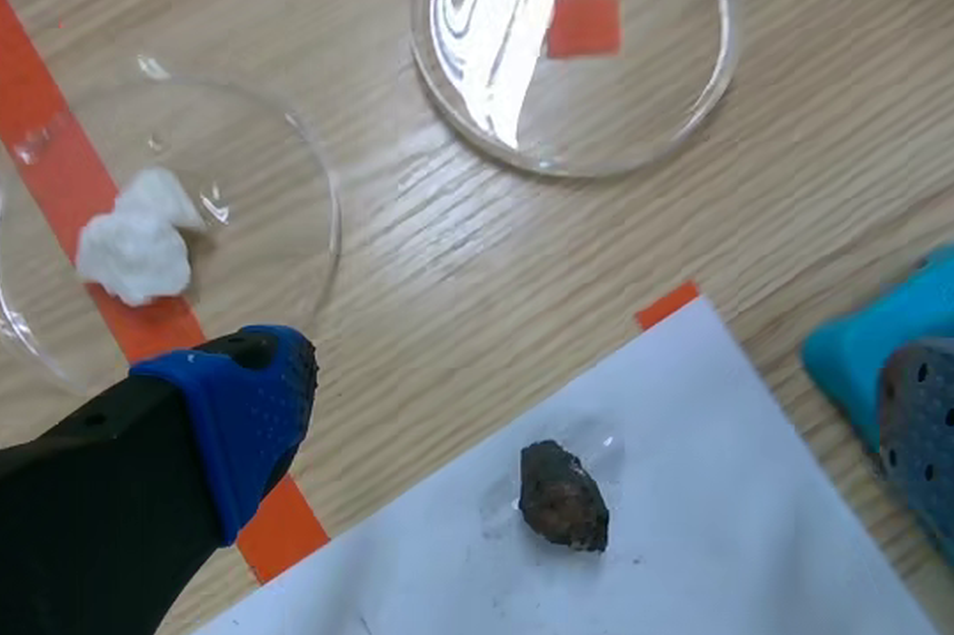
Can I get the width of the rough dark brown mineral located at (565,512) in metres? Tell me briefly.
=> Close to 0.020 m.
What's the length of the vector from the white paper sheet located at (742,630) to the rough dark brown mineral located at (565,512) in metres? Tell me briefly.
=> That's roughly 0.056 m.
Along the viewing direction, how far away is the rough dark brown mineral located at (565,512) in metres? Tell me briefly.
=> Somewhere near 0.165 m.
